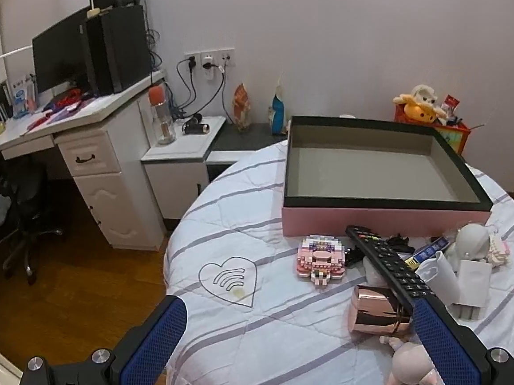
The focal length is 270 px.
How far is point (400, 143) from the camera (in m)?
0.488
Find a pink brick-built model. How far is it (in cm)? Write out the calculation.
Pixel: (320, 256)
Opposite edges: (320, 235), (320, 286)
Size in pixels = 286 − 235 = 51 px
True size ≈ 5.7 cm
Depth = focal length × true size / size in pixels = 270 × 5.7 / 51 = 30.2 cm
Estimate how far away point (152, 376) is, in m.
0.072
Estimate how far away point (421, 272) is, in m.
0.260
